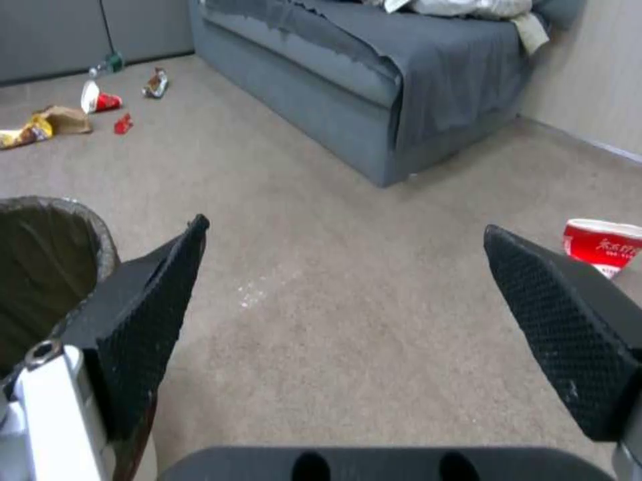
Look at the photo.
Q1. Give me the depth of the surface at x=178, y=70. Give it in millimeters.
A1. around 1548mm

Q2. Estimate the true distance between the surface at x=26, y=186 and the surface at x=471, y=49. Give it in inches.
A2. around 46.6in

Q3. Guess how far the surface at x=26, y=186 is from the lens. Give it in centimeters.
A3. around 85.8cm

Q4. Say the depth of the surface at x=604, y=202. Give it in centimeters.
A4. around 85.1cm

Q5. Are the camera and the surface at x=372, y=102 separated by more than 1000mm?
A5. no

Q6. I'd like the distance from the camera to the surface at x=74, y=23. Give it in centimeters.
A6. around 140.3cm

